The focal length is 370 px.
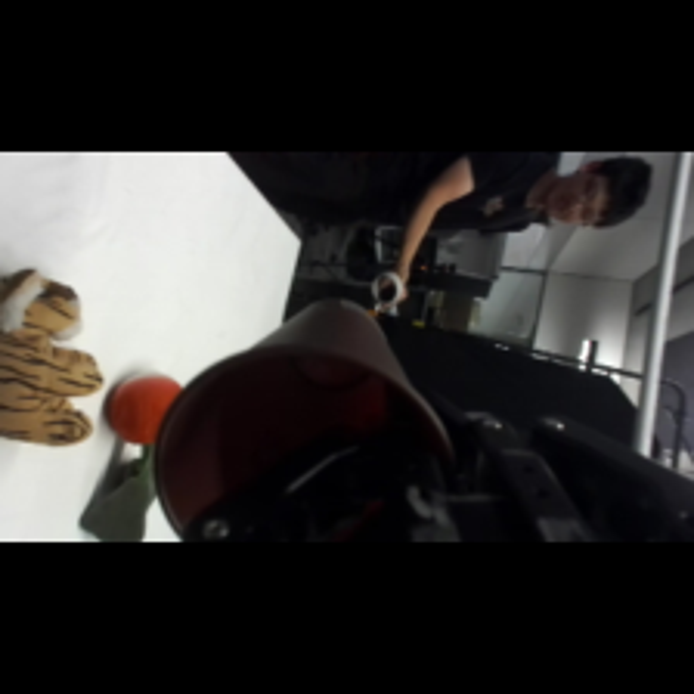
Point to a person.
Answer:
(528, 193)

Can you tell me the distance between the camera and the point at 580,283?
12.568 feet

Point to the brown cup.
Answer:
[295, 422]

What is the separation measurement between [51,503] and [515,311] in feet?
13.658

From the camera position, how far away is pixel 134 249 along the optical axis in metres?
0.402

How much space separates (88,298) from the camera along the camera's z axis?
0.363 m

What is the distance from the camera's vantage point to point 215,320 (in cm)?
55.7

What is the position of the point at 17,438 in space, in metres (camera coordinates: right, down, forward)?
(-0.245, 0.064, 0.277)

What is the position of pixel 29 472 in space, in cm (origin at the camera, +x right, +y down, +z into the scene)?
(-28.9, 11.0, 33.9)

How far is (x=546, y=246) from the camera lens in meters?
3.739

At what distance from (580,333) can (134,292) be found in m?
4.288

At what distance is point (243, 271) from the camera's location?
1.980ft

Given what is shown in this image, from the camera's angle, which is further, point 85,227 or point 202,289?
point 202,289

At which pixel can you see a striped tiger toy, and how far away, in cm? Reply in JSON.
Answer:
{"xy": [38, 360], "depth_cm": 27.8}

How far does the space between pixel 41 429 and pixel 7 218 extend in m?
0.165

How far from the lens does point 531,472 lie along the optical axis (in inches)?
3.55

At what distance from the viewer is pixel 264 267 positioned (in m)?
0.664

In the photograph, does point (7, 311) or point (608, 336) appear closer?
point (7, 311)

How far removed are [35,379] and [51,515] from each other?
17.9 cm

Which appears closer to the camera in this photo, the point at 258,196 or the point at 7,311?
the point at 7,311
